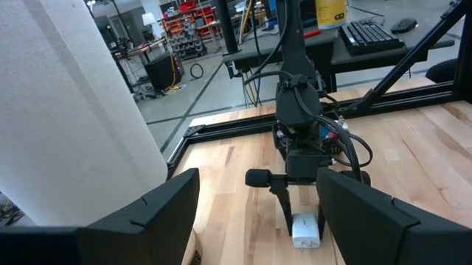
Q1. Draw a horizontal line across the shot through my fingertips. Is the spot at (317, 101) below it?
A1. No

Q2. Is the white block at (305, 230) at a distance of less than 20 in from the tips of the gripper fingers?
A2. Yes

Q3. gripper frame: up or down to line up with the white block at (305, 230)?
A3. Down

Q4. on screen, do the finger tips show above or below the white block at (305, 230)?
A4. Above

